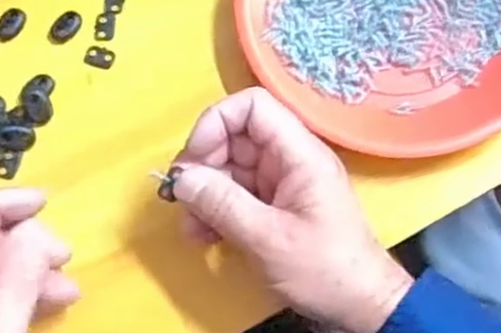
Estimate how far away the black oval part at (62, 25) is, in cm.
44.7
